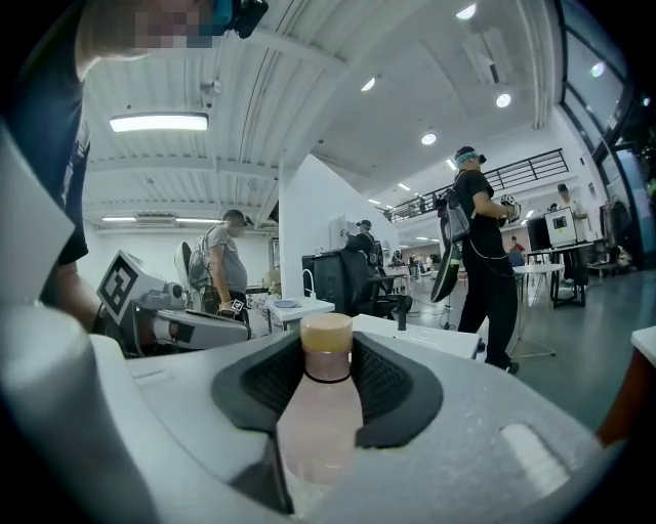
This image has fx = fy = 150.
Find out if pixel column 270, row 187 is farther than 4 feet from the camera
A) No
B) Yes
B) Yes
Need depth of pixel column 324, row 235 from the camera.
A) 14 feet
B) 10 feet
B) 10 feet
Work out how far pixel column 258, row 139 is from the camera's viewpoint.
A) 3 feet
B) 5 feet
B) 5 feet
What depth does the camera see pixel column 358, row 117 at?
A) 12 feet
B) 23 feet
A) 12 feet
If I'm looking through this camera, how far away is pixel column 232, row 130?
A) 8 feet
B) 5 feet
B) 5 feet
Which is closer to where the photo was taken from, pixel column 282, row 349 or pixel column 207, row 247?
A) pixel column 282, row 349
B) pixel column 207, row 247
A) pixel column 282, row 349
